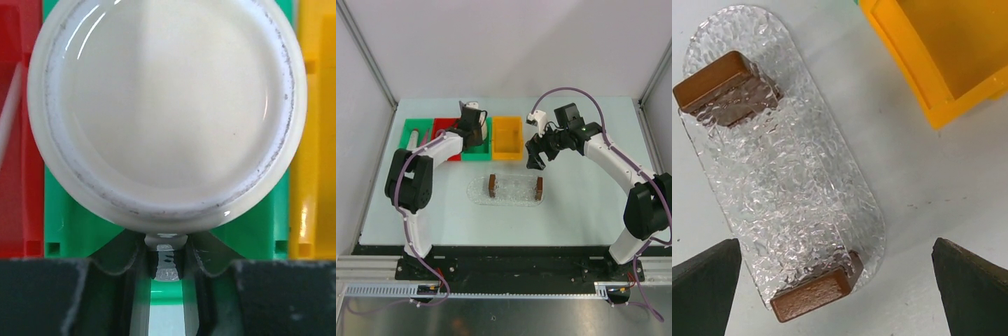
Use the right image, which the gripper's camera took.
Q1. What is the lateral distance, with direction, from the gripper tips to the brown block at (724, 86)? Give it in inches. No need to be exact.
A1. 3 to the left

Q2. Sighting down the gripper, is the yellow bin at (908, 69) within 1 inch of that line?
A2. No.

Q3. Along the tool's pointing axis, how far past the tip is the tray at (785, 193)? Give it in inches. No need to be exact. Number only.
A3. 5

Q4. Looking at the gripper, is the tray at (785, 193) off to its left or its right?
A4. left

